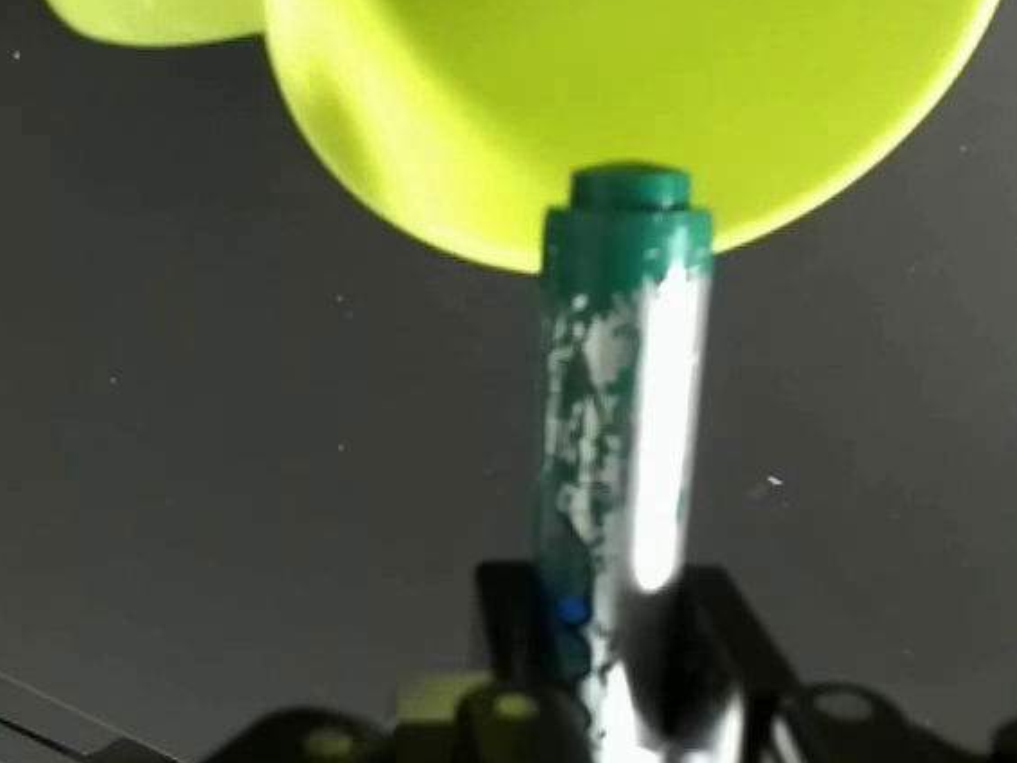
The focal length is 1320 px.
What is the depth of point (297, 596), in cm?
41.7
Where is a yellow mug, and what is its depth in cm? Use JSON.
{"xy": [539, 11], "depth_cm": 21.4}
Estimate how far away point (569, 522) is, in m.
0.157
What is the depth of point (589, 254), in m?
0.149
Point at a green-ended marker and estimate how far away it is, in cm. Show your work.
Pixel: (627, 236)
Opposite edges: (538, 493), (686, 500)
Size in the image = sqrt((686 - 538)**2 + (500 - 493)**2) = 148 px
Real size ~ 1.7 cm
Distance = focal length * real size / size in the image = 1320 * 1.7 / 148 = 15.2 cm
